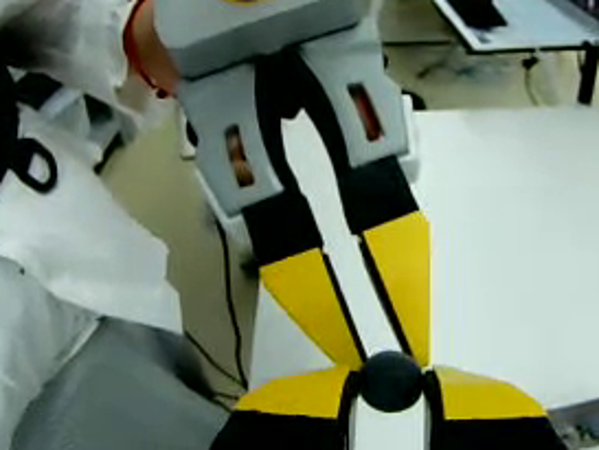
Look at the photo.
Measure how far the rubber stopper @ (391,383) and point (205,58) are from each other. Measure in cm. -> 12.7 cm
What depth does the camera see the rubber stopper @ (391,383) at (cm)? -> 11.5 cm
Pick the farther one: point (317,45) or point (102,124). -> point (102,124)
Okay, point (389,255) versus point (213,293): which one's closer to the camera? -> point (389,255)
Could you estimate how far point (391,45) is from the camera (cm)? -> 272.1 cm
